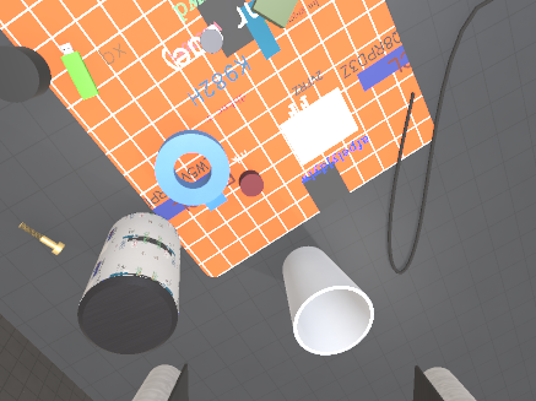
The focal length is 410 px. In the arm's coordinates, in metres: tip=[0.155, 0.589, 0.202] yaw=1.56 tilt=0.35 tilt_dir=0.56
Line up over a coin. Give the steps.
Coin: at (211, 41)
Going straight down, the gripper lands at: (225, 159)
Gap right in the picture ≈ -0.006 m
Gap up in the picture ≈ 0.092 m
Picture right, in the arm's axes = (cos(yaw), sin(yaw)) = (cos(1.56), sin(1.56)) = (0.011, 1.000)
Picture up, in the arm's axes = (-sin(yaw), cos(yaw)) = (-1.000, 0.011)
Move = gap right × picture right + gap up × picture up = -0.006 × (0.011, 1.000) + 0.092 × (-1.000, 0.011) = (-0.092, -0.005) m
New position = tip + move = (0.155, 0.589) + (-0.092, -0.005) = (0.063, 0.584) m
Length of the move = √((-0.092)² + (-0.005)²) = 0.092 m
Lined up already (within 0.02 m)? 0.092 ≥ 0.02, so no
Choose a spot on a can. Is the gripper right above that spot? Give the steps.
Can: at (134, 287)
Going straight down, the gripper lands at: (225, 159)
Gap right in the picture ≈ -0.070 m
Gap up in the picture ≈ -0.057 m
Picture right, in the arm's axes = (cos(yaw), sin(yaw)) = (cos(1.56), sin(1.56)) = (0.011, 1.000)
Picture up, in the arm's axes = (-sin(yaw), cos(yaw)) = (-1.000, 0.011)
Move = gap right × picture right + gap up × picture up = -0.070 × (0.011, 1.000) + (-0.057) × (-1.000, 0.011) = (0.056, -0.071) m
New position = tip + move = (0.155, 0.589) + (0.056, -0.071) = (0.211, 0.518) m
Length of the move = √(0.056² + (-0.071)²) = 0.090 m
Lined up (within 0.02 m)? 0.090 ≥ 0.02, so no
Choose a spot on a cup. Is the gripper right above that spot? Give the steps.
Cup: at (329, 310)
Going straight down, the gripper lands at: (225, 159)
Gap right in the picture ≈ 0.095 m
Gap up in the picture ≈ -0.148 m
Picture right, in the arm's axes = (cos(yaw), sin(yaw)) = (cos(1.56), sin(1.56)) = (0.011, 1.000)
Picture up, in the arm's axes = (-sin(yaw), cos(yaw)) = (-1.000, 0.011)
Move = gap right × picture right + gap up × picture up = 0.095 × (0.011, 1.000) + (-0.148) × (-1.000, 0.011) = (0.149, 0.093) m
New position = tip + move = (0.155, 0.589) + (0.149, 0.093) = (0.304, 0.682) m
Length of the move = √(0.149² + 0.093²) = 0.176 m
Lined up (within 0.02 m)? 0.176 ≥ 0.02, so no
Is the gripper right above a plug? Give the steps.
Plug: at (79, 71)
Going straight down, the gripper lands at: (225, 159)
Gap right in the picture ≈ -0.108 m
Gap up in the picture ≈ 0.070 m
Picture right, in the arm's axes = (cos(yaw), sin(yaw)) = (cos(1.56), sin(1.56)) = (0.011, 1.000)
Picture up, in the arm's axes = (-sin(yaw), cos(yaw)) = (-1.000, 0.011)
Move = gap right × picture right + gap up × picture up = -0.108 × (0.011, 1.000) + 0.070 × (-1.000, 0.011) = (-0.071, -0.107) m
New position = tip + move = (0.155, 0.589) + (-0.071, -0.107) = (0.084, 0.482) m
Length of the move = √((-0.071)² + (-0.107)²) = 0.128 m
Lined up (within 0.02 m)? 0.128 ≥ 0.02, so no
